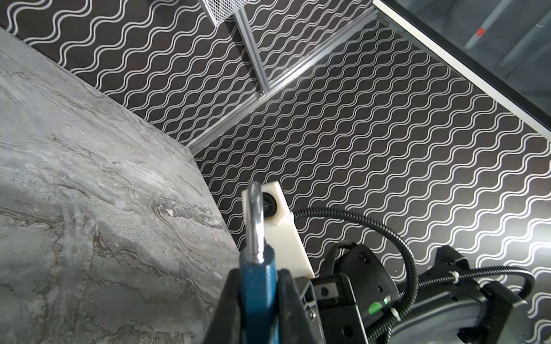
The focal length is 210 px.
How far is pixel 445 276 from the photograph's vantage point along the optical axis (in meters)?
0.299

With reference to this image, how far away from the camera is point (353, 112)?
79.1 centimetres

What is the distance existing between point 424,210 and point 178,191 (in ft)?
2.323

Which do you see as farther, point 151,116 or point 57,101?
point 151,116

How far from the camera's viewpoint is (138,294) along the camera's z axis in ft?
0.953

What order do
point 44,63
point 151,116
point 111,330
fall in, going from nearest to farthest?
point 111,330
point 44,63
point 151,116

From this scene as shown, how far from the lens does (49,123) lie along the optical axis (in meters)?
0.299

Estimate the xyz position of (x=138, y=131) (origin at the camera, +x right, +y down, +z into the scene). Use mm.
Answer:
(-361, -100, 537)

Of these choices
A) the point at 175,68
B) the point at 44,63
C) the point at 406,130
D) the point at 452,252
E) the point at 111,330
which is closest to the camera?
the point at 111,330

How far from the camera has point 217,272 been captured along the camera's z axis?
20.25 inches

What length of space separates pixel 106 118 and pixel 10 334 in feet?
1.283

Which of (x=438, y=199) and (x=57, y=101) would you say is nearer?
(x=57, y=101)

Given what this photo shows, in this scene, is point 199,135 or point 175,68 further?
point 199,135

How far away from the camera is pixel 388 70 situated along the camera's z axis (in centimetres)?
80.3

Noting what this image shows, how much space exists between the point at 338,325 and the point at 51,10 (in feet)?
2.077

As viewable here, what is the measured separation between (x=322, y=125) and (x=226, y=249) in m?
0.524

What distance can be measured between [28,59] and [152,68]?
257 mm

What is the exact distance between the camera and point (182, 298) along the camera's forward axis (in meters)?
0.364

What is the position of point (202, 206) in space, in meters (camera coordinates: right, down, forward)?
(-0.225, 0.097, 0.650)

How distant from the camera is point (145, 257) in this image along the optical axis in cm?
33.7

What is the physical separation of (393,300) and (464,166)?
0.648m

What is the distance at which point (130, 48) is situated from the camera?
487 millimetres

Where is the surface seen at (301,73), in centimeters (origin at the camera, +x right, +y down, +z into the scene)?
(10.4, -38.6, 88.6)
